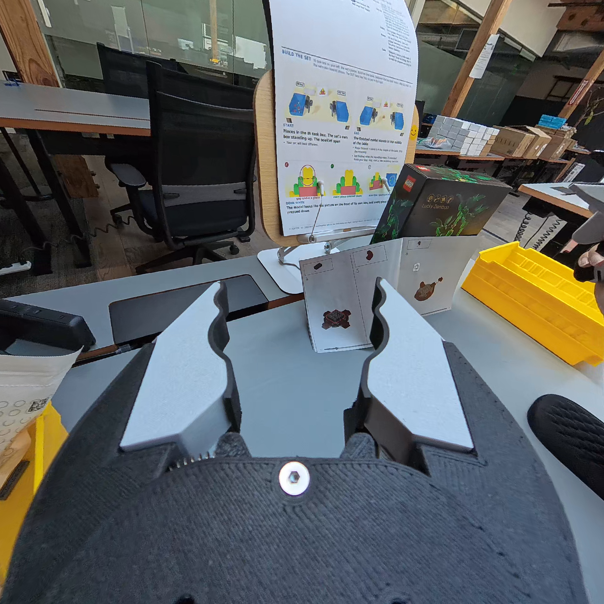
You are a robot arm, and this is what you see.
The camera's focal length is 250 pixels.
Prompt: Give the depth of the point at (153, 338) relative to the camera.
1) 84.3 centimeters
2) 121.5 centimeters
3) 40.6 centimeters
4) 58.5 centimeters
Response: 3

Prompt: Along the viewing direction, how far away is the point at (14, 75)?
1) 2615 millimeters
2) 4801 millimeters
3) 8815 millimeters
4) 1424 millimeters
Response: 1

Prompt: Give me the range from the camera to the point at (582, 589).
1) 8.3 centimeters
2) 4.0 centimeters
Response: 2

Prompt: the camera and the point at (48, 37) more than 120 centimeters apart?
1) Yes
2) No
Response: 1

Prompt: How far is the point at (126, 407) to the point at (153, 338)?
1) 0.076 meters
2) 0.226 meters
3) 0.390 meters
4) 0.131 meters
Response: 3

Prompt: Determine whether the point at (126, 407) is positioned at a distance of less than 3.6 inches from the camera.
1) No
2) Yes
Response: 2

